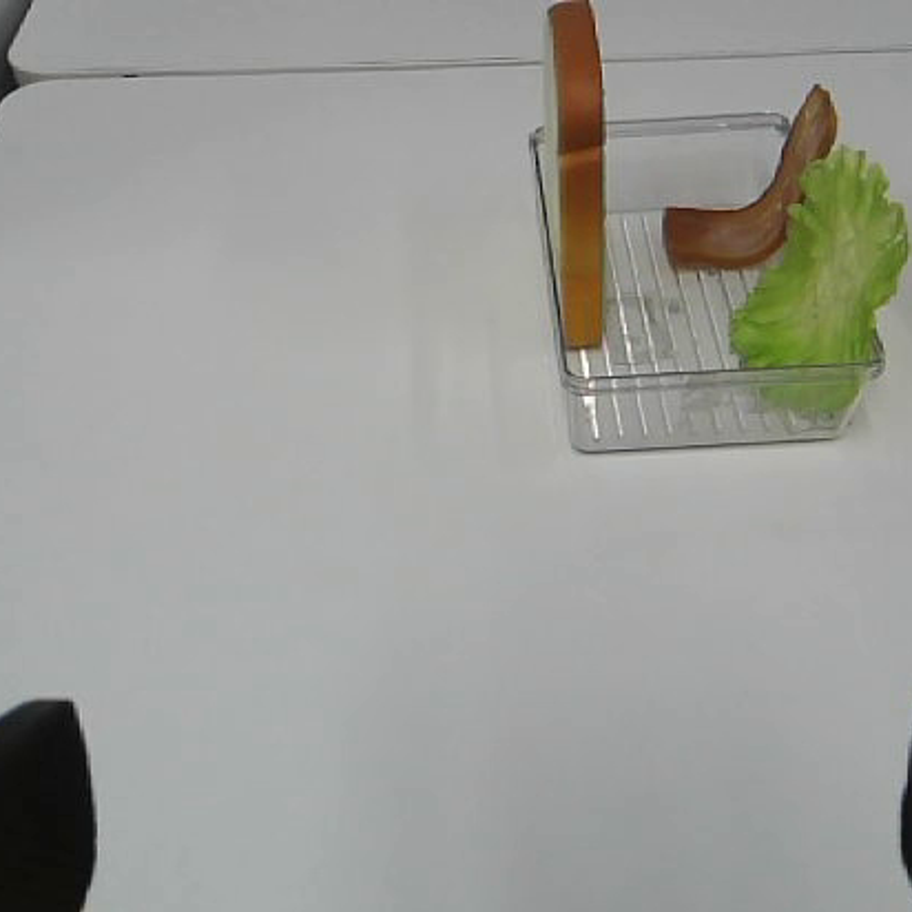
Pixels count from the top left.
<question>How far ahead of your fingertips is the tray near (665, 381), counting only the way the gripper faces?
1: 33.1cm 2: 106.6cm 3: 59.4cm</question>
<answer>1</answer>
<question>Need to know: does aligning with the lettuce require a leftward move of the jaws?
1: Yes 2: No</question>
<answer>2</answer>
<question>Estimate the left/right move needed to align the gripper with the tray near (665, 381).
1: 7.4cm to the left 2: 7.4cm to the right</question>
<answer>2</answer>
<question>From the tips of the fingers, how far forward along the approach axis is the lettuce?
1: 66.8cm 2: 110.8cm 3: 40.3cm</question>
<answer>3</answer>
